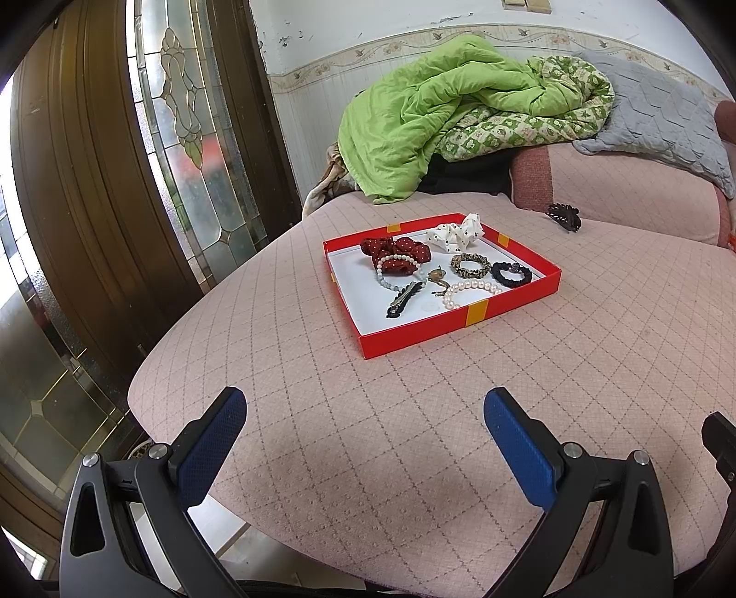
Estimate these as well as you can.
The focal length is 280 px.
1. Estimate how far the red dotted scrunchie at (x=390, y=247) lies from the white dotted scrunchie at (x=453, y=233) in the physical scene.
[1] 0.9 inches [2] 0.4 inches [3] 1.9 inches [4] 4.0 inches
[4] 4.0 inches
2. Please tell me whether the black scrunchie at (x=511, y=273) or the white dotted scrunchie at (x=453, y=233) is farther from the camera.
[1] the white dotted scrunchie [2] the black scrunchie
[1] the white dotted scrunchie
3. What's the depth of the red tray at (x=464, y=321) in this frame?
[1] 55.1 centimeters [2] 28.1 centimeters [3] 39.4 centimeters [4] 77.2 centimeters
[2] 28.1 centimeters
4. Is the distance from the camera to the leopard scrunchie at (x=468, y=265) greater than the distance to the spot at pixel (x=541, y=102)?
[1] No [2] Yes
[1] No
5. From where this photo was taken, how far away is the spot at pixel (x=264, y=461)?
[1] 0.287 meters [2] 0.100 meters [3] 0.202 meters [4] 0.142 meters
[3] 0.202 meters
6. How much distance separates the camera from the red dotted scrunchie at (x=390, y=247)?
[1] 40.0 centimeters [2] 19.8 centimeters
[1] 40.0 centimeters
